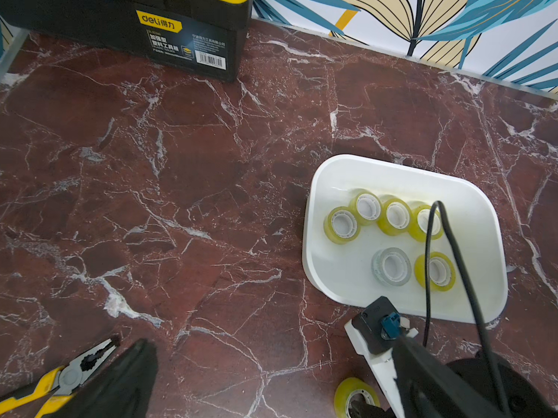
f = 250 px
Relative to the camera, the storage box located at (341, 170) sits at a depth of 32.7cm.
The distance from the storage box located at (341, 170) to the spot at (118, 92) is 32.9cm.
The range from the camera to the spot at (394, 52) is 48.7cm.
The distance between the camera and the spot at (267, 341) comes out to 29.6cm.
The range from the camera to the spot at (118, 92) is 34.9cm.
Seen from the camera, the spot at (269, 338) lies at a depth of 29.7cm.
